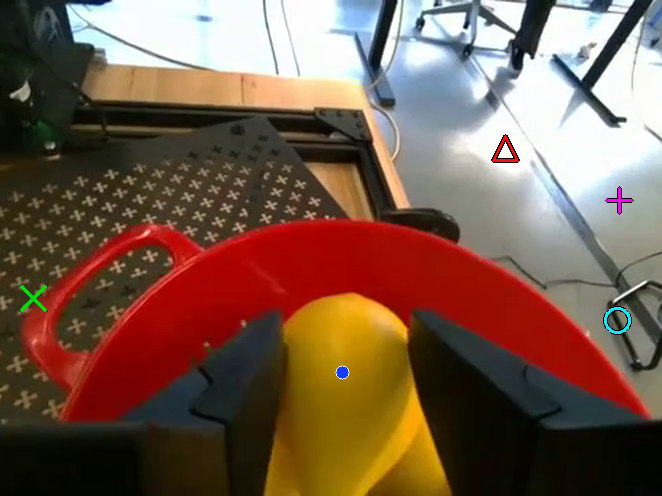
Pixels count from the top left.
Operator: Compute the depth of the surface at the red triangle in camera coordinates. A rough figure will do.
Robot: 2200 mm
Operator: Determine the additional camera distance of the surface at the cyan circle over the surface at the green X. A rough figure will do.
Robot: 1386 mm
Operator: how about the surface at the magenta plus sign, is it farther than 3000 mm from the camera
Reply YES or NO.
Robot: NO
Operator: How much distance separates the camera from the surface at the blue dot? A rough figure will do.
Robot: 101 mm
